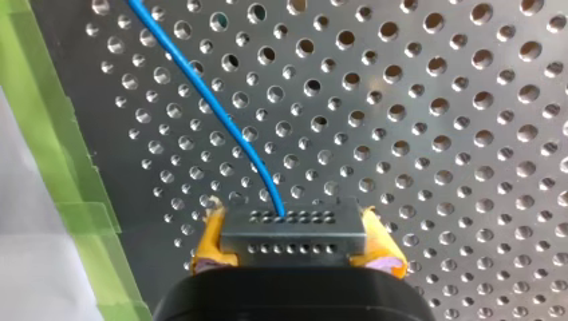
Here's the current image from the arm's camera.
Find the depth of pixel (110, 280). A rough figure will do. 305 millimetres
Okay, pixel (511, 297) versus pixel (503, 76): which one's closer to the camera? pixel (503, 76)
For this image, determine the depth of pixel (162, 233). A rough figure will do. 274 millimetres
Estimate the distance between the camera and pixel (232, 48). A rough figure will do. 206 millimetres
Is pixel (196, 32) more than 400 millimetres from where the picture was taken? no
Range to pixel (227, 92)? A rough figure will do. 218 millimetres
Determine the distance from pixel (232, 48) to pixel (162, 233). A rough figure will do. 137 millimetres
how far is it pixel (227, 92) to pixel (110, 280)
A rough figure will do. 182 millimetres
